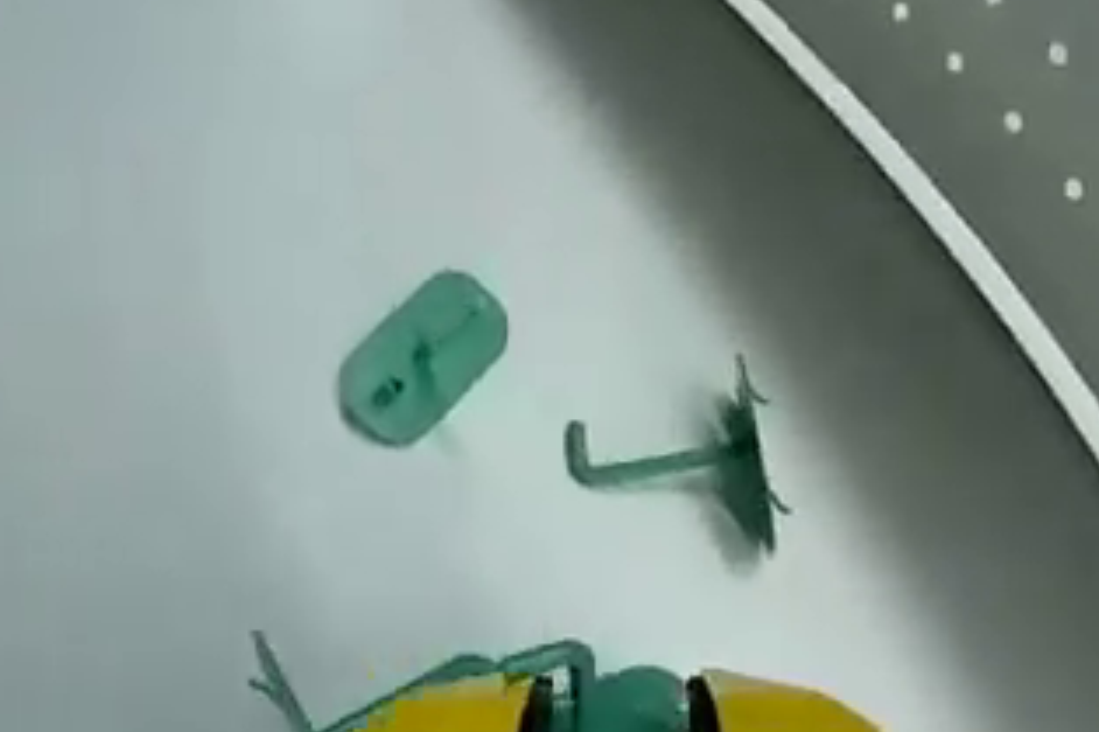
### State whether the green hook lies to the right or left of the flat green plate near (418, 355) as seen in the image.
right

### Does the flat green plate near (418, 355) come in narrower than 0.06 metres?
yes

